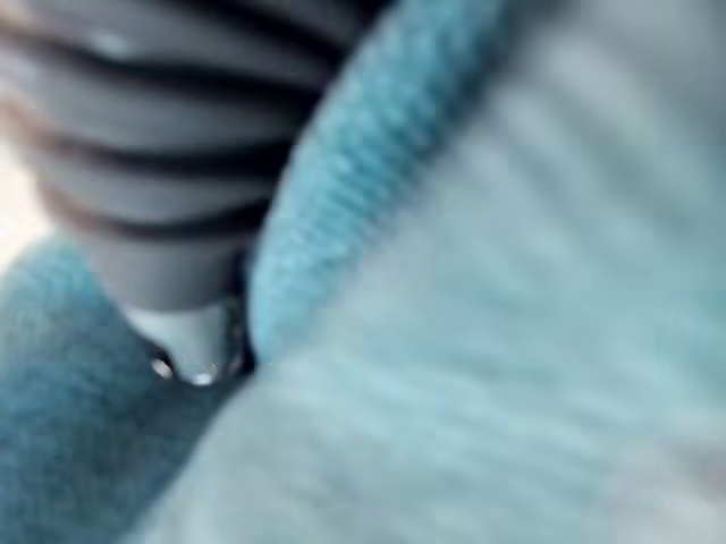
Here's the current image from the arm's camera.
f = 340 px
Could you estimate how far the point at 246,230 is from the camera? ~79 millimetres
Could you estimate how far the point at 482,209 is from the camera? ~42 millimetres
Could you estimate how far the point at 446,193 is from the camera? ~44 millimetres
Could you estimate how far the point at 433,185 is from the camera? ~45 millimetres
